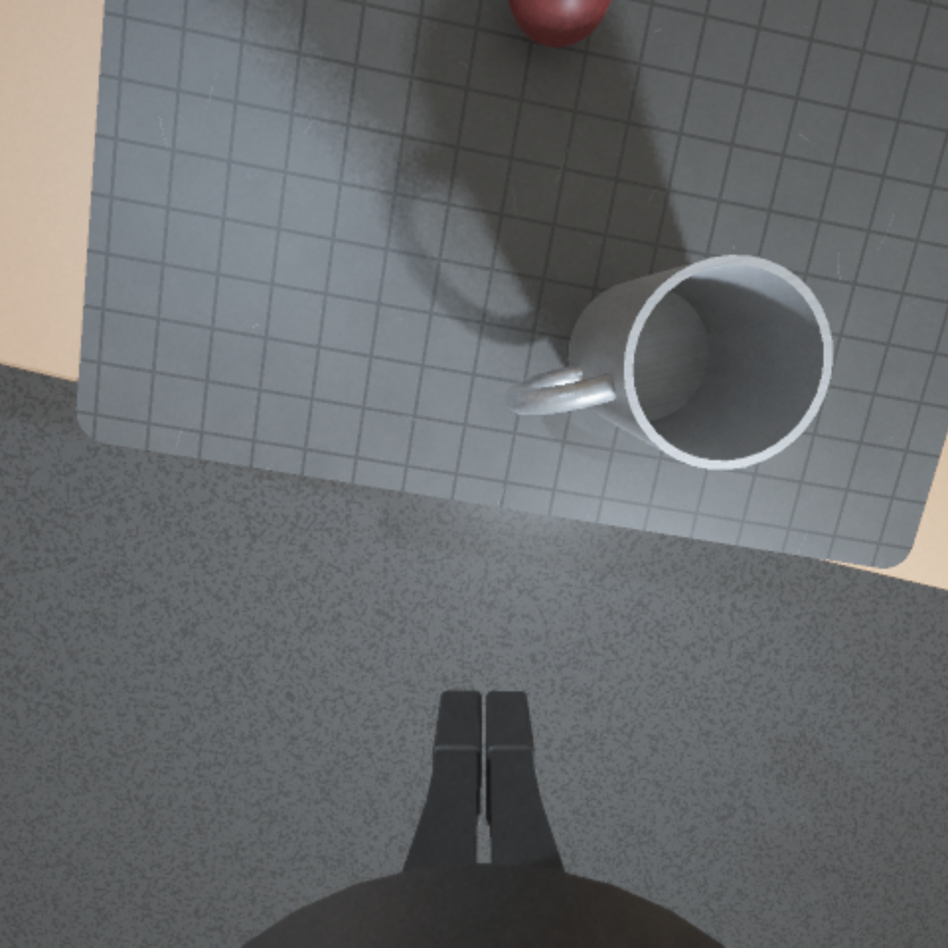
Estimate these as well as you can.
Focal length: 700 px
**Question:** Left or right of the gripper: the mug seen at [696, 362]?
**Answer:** right

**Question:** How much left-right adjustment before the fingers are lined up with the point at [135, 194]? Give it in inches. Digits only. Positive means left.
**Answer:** 6.1

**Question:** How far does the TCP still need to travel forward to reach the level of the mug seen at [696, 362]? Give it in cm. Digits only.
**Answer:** 18.7

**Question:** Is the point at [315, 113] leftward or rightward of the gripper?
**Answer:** left

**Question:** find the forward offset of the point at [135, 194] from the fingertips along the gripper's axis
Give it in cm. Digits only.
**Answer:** 17.1

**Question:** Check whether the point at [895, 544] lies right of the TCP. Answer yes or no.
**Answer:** yes

